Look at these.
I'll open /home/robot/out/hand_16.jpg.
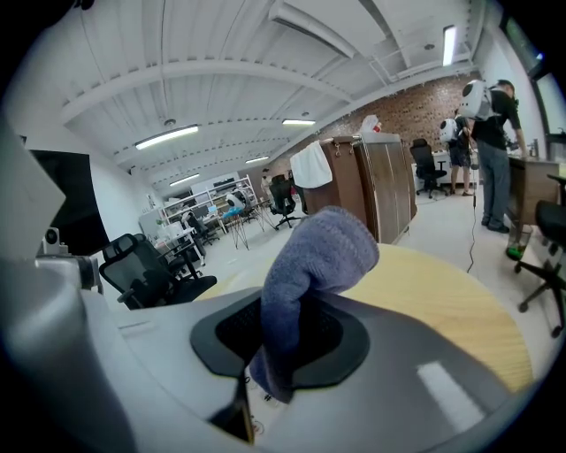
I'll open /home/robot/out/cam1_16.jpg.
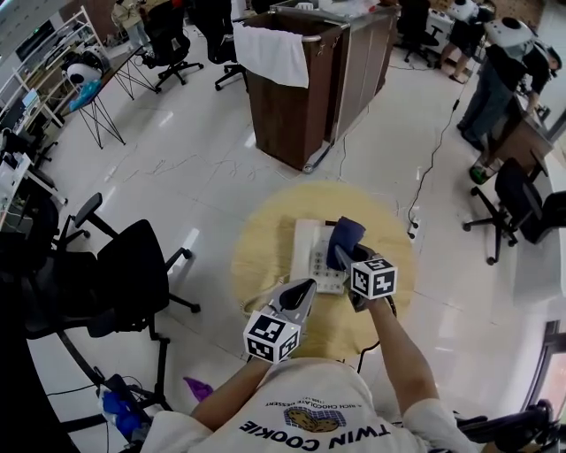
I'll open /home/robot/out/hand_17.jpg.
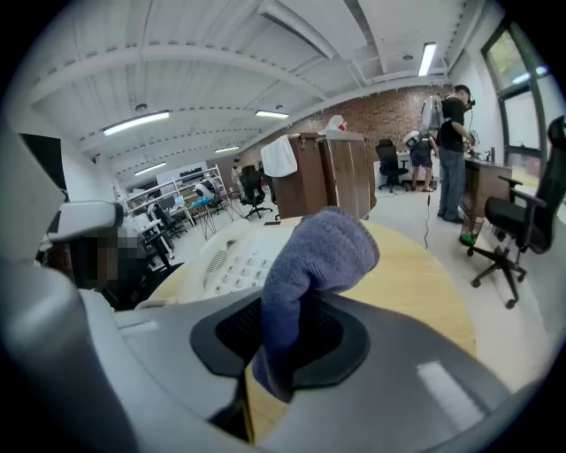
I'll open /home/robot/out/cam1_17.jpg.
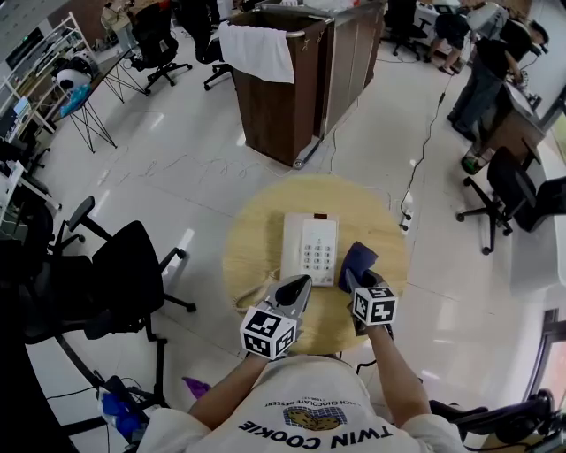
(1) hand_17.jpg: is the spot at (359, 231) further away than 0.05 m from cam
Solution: Yes
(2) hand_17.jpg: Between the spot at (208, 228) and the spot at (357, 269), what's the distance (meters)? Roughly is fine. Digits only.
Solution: 3.5
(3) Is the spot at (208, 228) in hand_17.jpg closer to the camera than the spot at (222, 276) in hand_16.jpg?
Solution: No
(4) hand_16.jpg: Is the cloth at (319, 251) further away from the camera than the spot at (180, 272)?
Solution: No
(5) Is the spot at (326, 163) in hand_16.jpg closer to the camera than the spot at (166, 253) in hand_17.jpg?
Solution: Yes
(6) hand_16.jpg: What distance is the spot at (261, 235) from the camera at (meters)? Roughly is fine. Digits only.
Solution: 3.0
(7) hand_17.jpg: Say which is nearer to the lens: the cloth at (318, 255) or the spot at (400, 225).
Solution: cloth at (318, 255)
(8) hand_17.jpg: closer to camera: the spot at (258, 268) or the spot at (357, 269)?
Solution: spot at (357, 269)
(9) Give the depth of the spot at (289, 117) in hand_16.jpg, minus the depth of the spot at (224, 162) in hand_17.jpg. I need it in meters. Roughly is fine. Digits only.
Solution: -1.5
